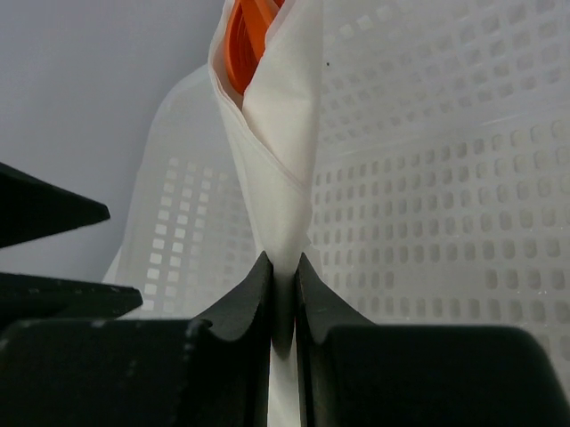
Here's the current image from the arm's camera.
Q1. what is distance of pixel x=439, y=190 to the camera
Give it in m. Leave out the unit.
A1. 0.224

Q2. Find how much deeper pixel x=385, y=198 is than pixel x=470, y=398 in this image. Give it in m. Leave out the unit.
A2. 0.216

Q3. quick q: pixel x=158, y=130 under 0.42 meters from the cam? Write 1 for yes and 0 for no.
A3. 1

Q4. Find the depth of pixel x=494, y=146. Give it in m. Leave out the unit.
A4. 0.209

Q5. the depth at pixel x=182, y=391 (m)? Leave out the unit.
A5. 0.035

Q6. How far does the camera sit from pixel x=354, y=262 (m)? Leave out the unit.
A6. 0.249

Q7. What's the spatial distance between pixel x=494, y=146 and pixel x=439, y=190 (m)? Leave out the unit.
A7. 0.041

